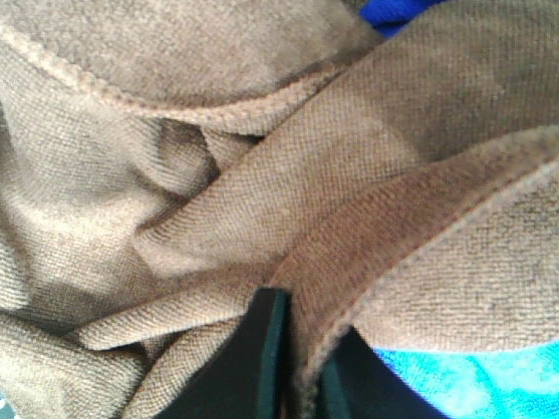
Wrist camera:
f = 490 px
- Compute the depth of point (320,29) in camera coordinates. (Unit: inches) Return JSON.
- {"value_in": 5.0}
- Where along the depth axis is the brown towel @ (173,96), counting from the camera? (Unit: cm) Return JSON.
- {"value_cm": 12.4}
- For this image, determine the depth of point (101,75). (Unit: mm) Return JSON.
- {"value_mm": 121}
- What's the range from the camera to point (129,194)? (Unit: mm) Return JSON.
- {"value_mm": 151}
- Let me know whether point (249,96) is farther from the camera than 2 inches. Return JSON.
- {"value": true}
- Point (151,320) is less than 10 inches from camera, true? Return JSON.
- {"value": true}
